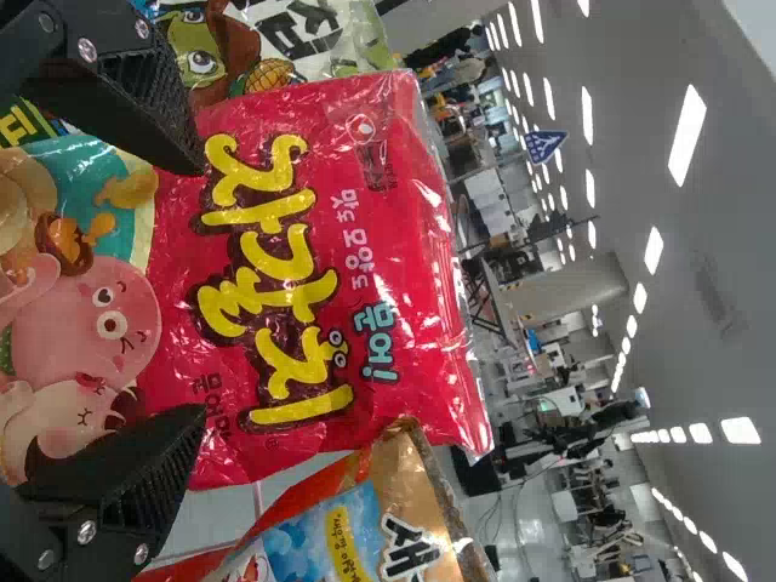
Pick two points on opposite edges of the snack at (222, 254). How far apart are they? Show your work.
Actual size ~ 15.7 cm
Edges: (203, 111), (252, 478)
Size in pixels = sqrt((252 - 203)**2 + (478 - 111)**2) = 370 px
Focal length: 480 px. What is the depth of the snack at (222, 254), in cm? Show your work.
Distance = focal length * actual size / size in pixels = 480 * 15.7 / 370 = 20.4 cm
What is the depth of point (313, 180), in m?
0.197
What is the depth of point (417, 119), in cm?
22.3
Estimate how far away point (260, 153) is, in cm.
19.9
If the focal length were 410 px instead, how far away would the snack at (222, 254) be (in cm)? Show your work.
Distance = focal length * actual size / size in pixels = 410 * 15.7 / 370 = 17.4 cm
